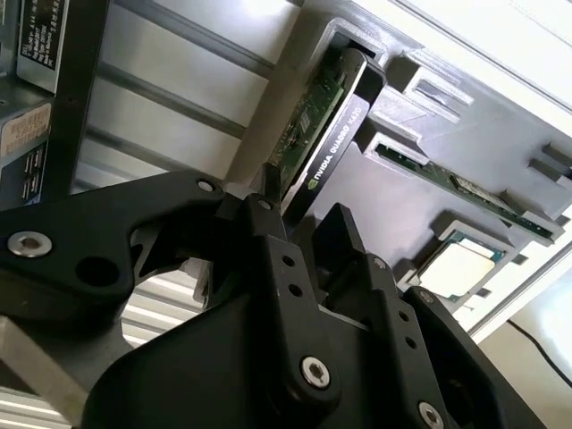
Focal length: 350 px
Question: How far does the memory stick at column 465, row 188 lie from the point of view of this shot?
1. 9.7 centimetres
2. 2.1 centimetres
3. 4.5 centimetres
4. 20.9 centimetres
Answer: 4. 20.9 centimetres

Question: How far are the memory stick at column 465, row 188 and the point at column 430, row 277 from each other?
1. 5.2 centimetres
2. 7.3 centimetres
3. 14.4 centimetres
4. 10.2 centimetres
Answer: 2. 7.3 centimetres

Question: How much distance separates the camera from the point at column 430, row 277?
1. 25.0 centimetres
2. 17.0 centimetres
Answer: 1. 25.0 centimetres

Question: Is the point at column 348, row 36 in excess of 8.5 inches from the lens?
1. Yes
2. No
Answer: 2. No

